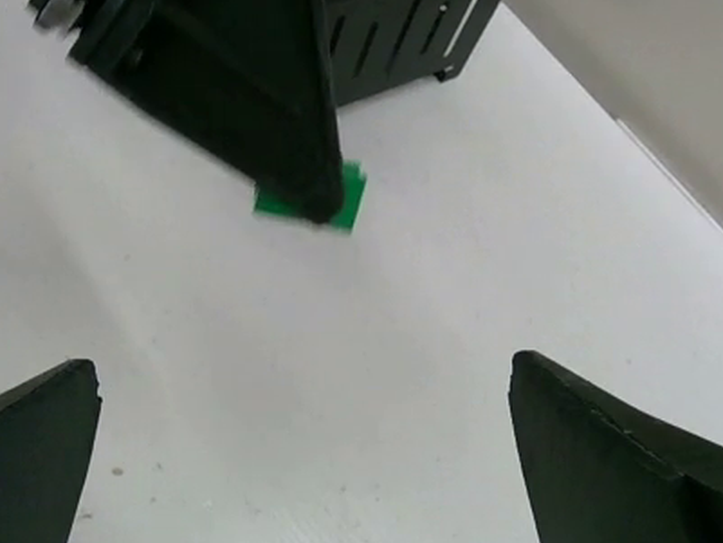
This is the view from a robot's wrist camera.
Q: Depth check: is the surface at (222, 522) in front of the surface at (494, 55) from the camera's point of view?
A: yes
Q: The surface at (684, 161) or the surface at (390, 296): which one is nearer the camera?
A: the surface at (390, 296)
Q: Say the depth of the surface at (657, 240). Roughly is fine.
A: 22 inches
